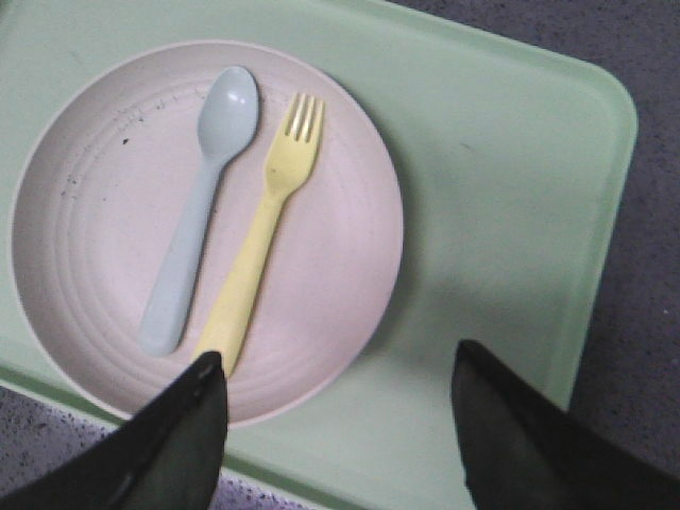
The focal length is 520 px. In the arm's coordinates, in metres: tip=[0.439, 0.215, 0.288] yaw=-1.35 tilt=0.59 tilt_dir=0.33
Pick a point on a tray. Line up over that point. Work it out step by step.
Tray: at (508, 135)
Going straight down, the gripper lands at: (370, 373)
Error right in the image ≈ 0.081 m
Error up in the image ≈ 0.128 m
Image right, in the arm's axes = (cos(yaw), sin(yaw)) = (cos(-1.35), sin(-1.35)) = (0.219, -0.976)
Image up, in the arm's axes = (-sin(yaw), cos(yaw)) = (0.976, 0.219)
Move = error right × image right + error up × image up = 0.081 × (0.219, -0.976) + 0.128 × (0.976, 0.219) = (0.143, -0.051) m
New position = tip + move = (0.439, 0.215) + (0.143, -0.051) = (0.582, 0.164) m
Length of the move = √(0.143² + (-0.051)²) = 0.152 m
Lined up to begin with (within 0.02 m)? 0.152 ≥ 0.02, so no
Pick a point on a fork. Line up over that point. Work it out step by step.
Fork: at (293, 149)
Going straight down, the gripper lands at: (370, 373)
Error right in the image ≈ -0.038 m
Error up in the image ≈ 0.119 m
Image right, in the arm's axes = (cos(yaw), sin(yaw)) = (cos(-1.35), sin(-1.35)) = (0.219, -0.976)
Image up, in the arm's axes = (-sin(yaw), cos(yaw)) = (0.976, 0.219)
Move = error right × image right + error up × image up = -0.038 × (0.219, -0.976) + 0.119 × (0.976, 0.219) = (0.108, 0.063) m
New position = tip + move = (0.439, 0.215) + (0.108, 0.063) = (0.547, 0.278) m
Length of the move = √(0.108² + 0.063²) = 0.125 m
Lined up to begin with (within 0.02 m)? 0.125 ≥ 0.02, so no
